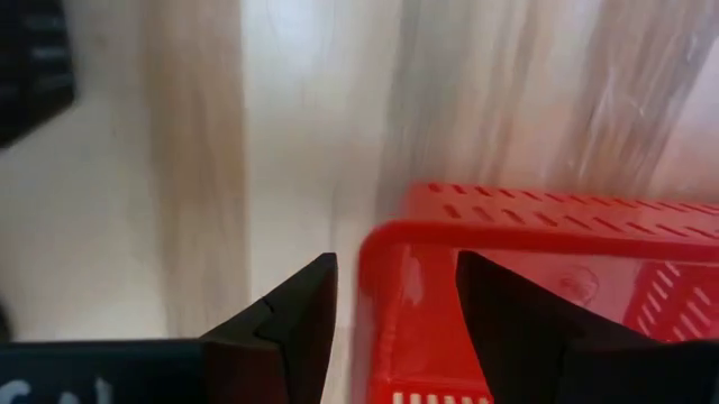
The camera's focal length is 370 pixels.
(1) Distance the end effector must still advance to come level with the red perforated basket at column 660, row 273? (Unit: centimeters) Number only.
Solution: 2.4
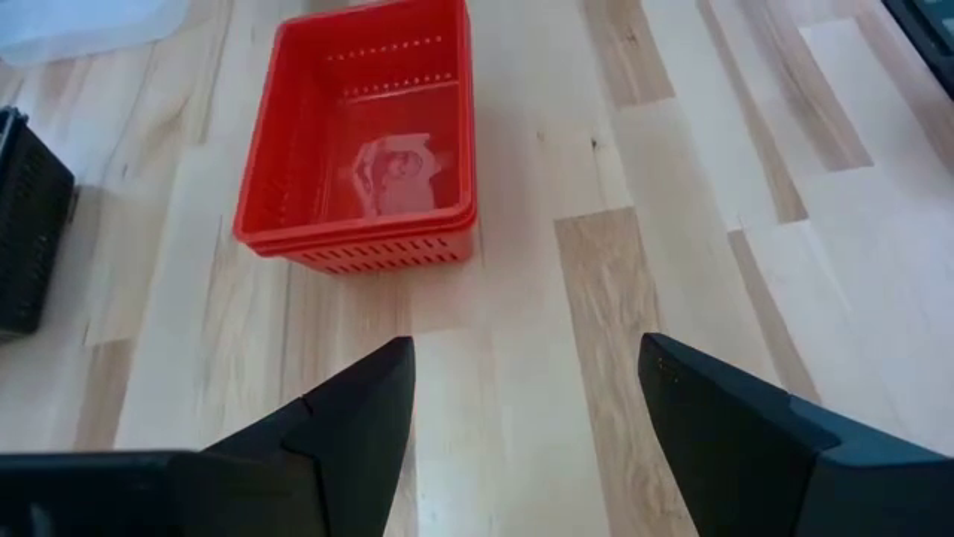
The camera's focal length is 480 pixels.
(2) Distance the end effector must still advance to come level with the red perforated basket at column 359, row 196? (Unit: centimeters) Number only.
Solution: 20.5
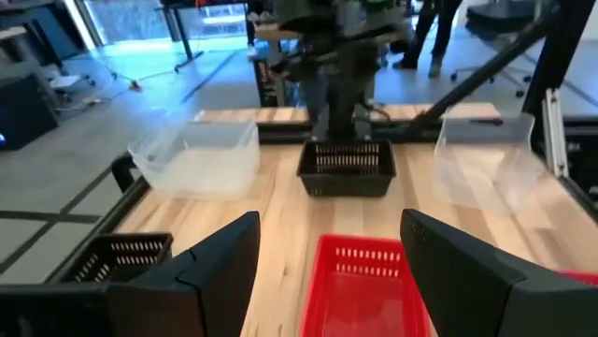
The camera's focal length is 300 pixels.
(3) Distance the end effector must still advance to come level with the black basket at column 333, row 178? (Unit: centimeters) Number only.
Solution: 35.7
